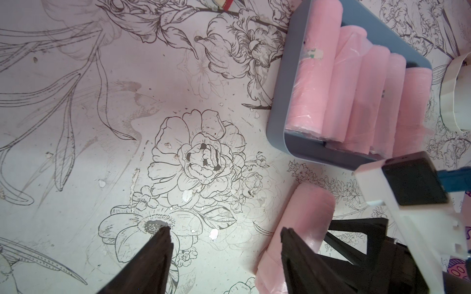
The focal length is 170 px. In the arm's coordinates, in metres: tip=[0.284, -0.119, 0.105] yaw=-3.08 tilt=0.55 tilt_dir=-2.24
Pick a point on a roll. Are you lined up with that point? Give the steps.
Roll: at (309, 97)
Where the gripper would land: (195, 187)
Offset right in the picture ≈ 0.112 m
Offset up in the picture ≈ 0.090 m
Picture right, in the arm's axes = (cos(yaw), sin(yaw)) = (cos(-3.08), sin(-3.08)) = (-0.998, -0.062)
Picture up, in the arm's axes = (-sin(yaw), cos(yaw)) = (0.062, -0.998)
Move = offset right × picture right + offset up × picture up = 0.112 × (-0.998, -0.062) + 0.090 × (0.062, -0.998) = (-0.106, -0.097) m
Target = tip + move = (0.284, -0.119) + (-0.106, -0.097) = (0.178, -0.216) m
Distance to move = √((-0.106)² + (-0.097)²) = 0.144 m
Lined up (within 0.02 m)? 0.144 ≥ 0.02, so no
